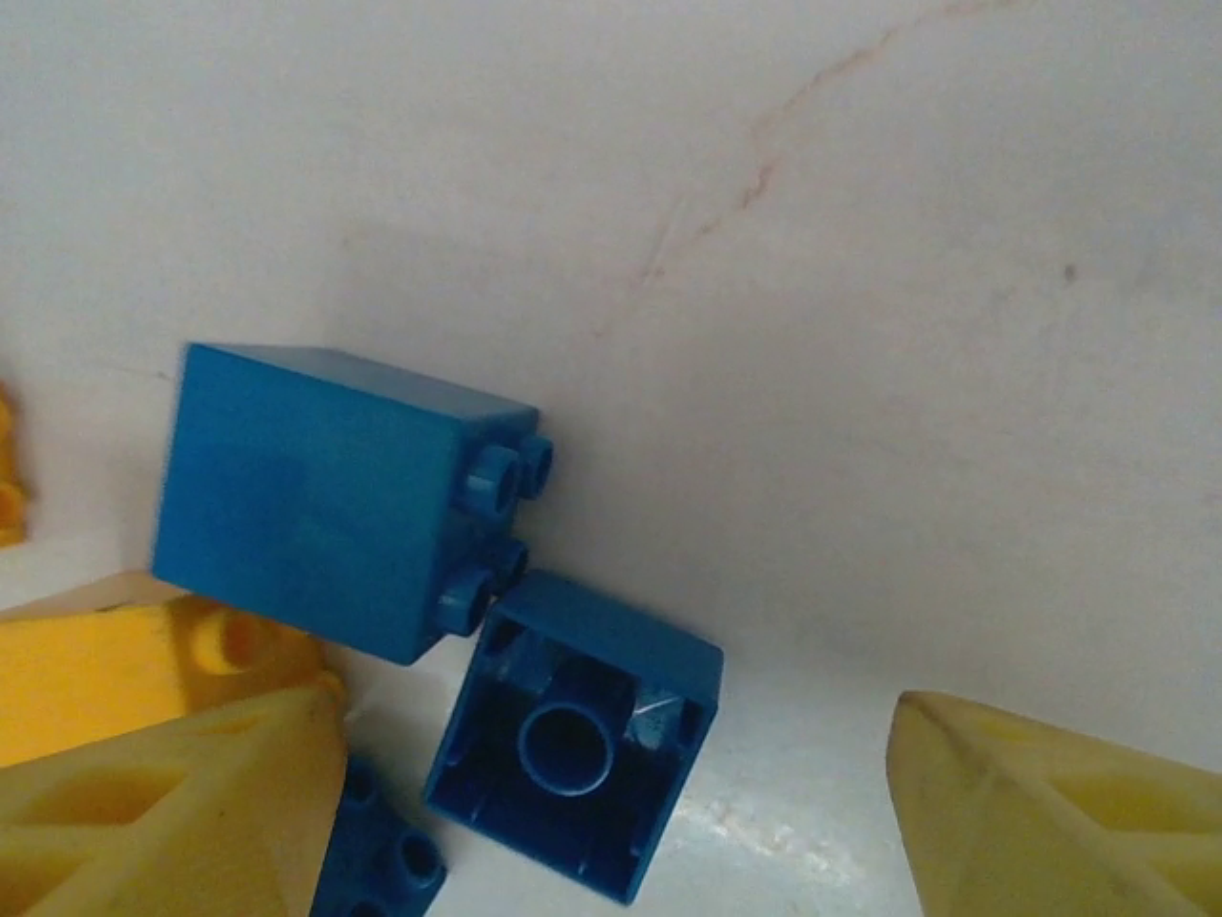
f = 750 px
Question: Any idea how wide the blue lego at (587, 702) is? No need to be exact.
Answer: 3 cm.

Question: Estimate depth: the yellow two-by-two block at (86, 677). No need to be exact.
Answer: 10 cm.

